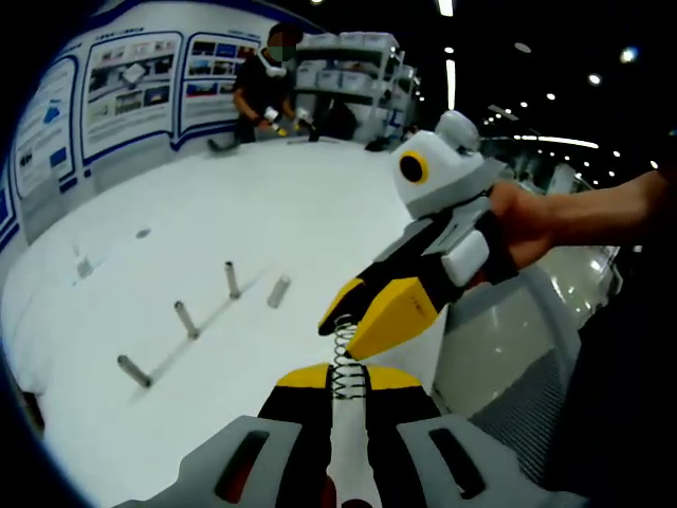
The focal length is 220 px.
farthest of pixel (454, 273) and pixel (341, 94) ... Pixel (341, 94).
pixel (476, 416) distance from lens ... 18.7 cm.
farther of pixel (187, 132) and pixel (421, 289) ... Pixel (187, 132).
pixel (433, 314) depth from viewpoint ... 11.4 cm.
depth at pixel (217, 120) ... 176.3 cm.
est. distance pixel (421, 289) to pixel (476, 416) ... 22.9 cm.
dist pixel (433, 314) to pixel (217, 120) ... 261.1 cm.
